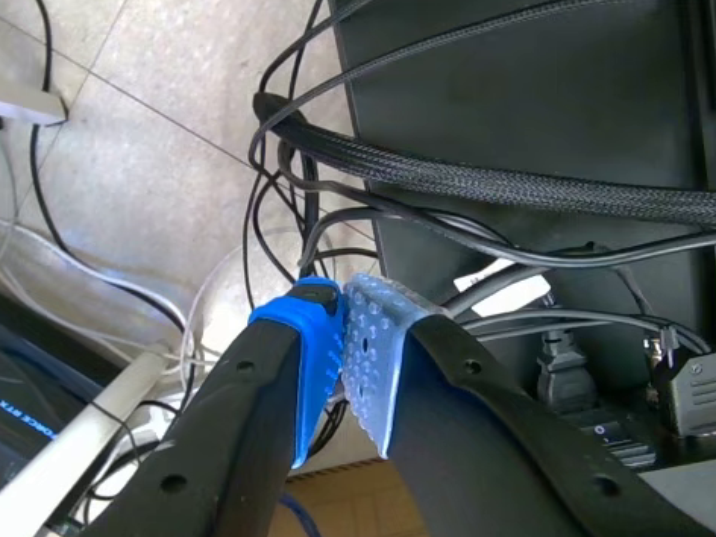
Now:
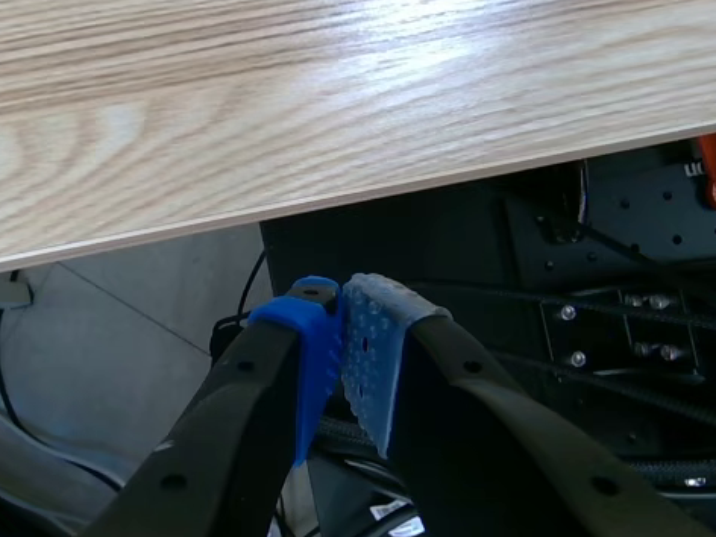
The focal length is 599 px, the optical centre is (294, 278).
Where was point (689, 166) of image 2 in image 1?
out of view
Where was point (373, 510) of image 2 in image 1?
[461, 281]
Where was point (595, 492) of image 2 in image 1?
on the gripper
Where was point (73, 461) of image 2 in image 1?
[124, 288]
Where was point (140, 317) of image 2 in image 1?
[184, 132]
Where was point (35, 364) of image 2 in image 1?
[77, 186]
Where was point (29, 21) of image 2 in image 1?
out of view
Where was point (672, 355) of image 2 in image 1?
out of view
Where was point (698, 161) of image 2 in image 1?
out of view
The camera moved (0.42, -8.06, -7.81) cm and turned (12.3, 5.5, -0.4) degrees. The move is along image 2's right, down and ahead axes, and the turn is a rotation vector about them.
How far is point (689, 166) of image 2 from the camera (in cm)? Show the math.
Same point in image 1: out of view, so can't triangulate
Depth ~ 39.7 cm
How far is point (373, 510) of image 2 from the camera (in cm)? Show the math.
Same point in image 1: (461, 281)
Lens distortion: small
Corrected for the turn = (461, 281) rotated by (-12.3, -5.5, 0.4) degrees = (403, 411)
Shift in y = 411 - 510 = -99 px
Pixels from centre = 411 - 278 = 133 px
Depth = (focal length * move down - pixels from centre * move ahead) / shift = (599 * (-8.06) - 133 * (-7.81)) / (-99) = (-4827.94 - (-1038.73)) / (-99) = -3789.21 / (-99) = 38.3 cm
